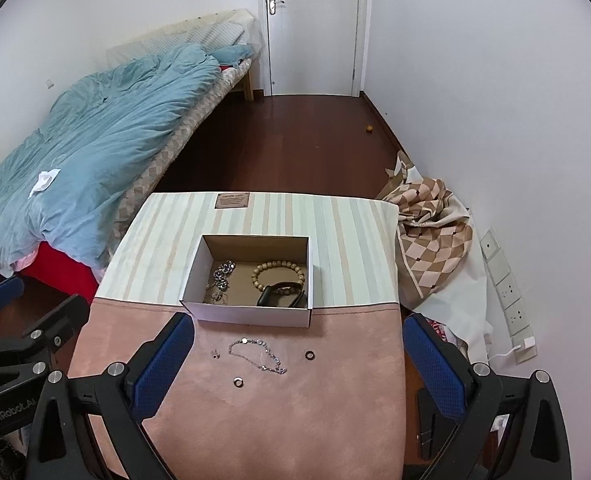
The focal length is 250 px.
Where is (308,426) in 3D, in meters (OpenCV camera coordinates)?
(0.016, 0.249, 0.269)

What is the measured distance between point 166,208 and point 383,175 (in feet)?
3.862

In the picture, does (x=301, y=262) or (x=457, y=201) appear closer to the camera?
(x=301, y=262)

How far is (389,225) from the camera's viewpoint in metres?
0.522

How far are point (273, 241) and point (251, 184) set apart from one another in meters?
0.962

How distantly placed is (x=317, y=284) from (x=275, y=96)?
7.642 ft

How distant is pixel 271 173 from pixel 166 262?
100.2cm

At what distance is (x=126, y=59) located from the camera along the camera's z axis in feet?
5.047

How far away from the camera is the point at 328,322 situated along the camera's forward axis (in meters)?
0.369

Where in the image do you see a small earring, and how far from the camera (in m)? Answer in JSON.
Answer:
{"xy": [215, 353], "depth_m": 0.335}

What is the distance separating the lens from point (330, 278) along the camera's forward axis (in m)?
0.418

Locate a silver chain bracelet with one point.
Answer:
(256, 353)

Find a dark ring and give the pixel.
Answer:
[309,355]

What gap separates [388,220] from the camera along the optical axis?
1.733ft

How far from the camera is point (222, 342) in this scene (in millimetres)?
349

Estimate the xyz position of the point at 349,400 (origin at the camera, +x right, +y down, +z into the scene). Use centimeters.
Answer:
(7.4, 22.0, 29.1)

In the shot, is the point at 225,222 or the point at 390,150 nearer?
the point at 225,222

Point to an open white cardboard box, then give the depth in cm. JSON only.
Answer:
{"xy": [246, 315], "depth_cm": 33.7}

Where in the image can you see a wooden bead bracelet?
(277,273)

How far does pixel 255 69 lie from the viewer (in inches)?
77.64

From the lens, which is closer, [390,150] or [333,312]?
[333,312]

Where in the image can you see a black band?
(281, 295)

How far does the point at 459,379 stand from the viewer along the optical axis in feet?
0.196
